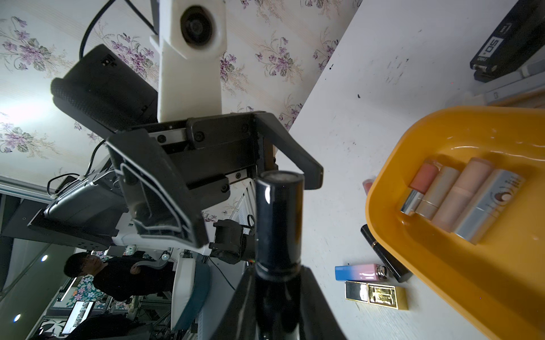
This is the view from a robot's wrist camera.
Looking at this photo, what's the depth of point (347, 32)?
Point (347, 32) appears at a camera distance of 56.9 centimetres.
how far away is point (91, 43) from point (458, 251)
Point (458, 251) and point (91, 43) are 82.2 centimetres apart.
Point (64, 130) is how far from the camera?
From where the picture was taken, point (64, 130) is about 54.4 centimetres away.
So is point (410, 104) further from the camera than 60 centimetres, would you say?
no
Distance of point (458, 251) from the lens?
Measured from the camera, point (458, 251) is 21.0 centimetres away.
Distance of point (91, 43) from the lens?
From the viewpoint of this photo, point (91, 43) is 49.0 centimetres away.
